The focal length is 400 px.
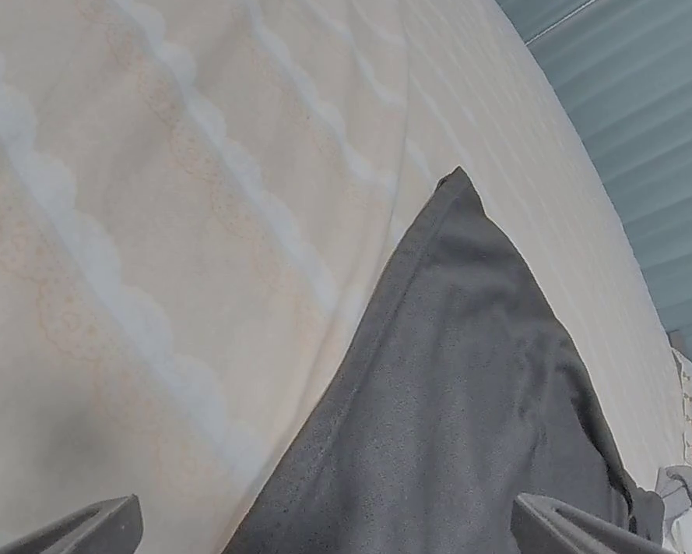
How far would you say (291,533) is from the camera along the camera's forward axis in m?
0.119

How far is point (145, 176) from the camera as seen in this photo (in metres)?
0.138

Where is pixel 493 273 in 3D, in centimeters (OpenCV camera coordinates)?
(10.4, -0.3, 27.9)

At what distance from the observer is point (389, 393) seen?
0.174 meters

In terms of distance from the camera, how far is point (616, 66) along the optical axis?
1190mm

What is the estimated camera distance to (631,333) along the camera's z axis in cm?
69.3

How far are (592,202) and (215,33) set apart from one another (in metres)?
0.868

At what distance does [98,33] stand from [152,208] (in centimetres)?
8.6

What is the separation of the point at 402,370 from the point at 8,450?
0.157 metres

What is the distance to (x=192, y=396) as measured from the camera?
0.409ft

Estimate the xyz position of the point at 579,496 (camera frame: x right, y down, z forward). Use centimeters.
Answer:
(19.9, 17.9, 28.4)

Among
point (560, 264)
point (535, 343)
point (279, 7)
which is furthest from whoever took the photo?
point (560, 264)

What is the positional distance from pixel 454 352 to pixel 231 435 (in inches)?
5.23

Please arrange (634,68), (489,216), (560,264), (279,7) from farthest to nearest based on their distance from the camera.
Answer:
1. (634,68)
2. (560,264)
3. (489,216)
4. (279,7)

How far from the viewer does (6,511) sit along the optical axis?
76mm

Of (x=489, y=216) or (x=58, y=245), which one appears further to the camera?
(x=489, y=216)

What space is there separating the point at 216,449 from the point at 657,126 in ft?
5.541

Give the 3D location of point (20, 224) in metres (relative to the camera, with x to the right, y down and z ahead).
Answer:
(-0.100, -0.018, 0.102)

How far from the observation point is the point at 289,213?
7.16 inches

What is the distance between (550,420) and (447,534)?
157 mm

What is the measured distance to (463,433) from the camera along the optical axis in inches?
7.87

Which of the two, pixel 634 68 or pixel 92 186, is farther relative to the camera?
pixel 634 68

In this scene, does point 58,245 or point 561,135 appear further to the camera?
point 561,135
